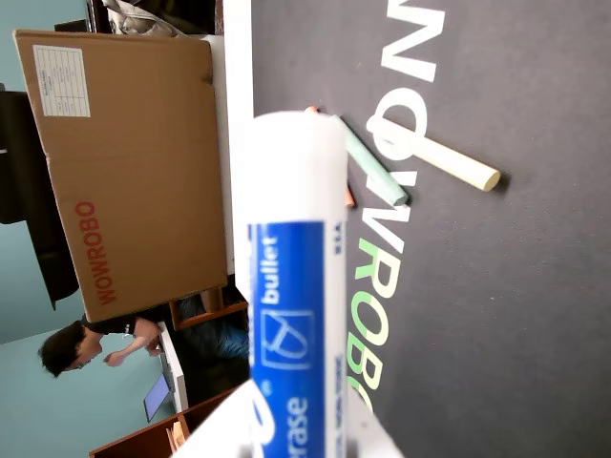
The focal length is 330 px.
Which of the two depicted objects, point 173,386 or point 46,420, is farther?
point 46,420

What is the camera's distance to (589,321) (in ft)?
0.416

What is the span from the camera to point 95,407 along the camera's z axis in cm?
220.1

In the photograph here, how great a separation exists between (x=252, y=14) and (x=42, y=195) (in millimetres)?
382

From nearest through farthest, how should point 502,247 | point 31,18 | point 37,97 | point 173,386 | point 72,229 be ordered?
point 502,247
point 37,97
point 72,229
point 173,386
point 31,18

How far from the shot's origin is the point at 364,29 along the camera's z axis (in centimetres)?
19.7

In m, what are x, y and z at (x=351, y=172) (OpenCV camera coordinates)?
(0.033, -0.042, 0.229)

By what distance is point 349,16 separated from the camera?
0.671ft

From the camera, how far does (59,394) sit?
7.334 ft

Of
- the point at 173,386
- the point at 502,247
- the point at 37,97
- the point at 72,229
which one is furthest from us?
the point at 173,386

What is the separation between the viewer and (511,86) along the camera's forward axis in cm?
13.6

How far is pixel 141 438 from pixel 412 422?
186.5cm

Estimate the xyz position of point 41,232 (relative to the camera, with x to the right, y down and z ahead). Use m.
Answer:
(-0.378, -0.002, 0.478)

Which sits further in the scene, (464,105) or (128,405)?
(128,405)

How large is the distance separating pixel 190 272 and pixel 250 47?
1.274ft

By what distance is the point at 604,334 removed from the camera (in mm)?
123

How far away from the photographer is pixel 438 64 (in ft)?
0.527

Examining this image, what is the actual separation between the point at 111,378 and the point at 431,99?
2886mm

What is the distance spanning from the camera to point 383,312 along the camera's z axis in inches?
8.98

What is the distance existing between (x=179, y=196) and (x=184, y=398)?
1.501 meters

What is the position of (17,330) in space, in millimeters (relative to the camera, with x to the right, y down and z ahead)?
(-2324, 790, 2666)

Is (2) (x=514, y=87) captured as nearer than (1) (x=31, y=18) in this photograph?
Yes

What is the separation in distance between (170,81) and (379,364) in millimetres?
440
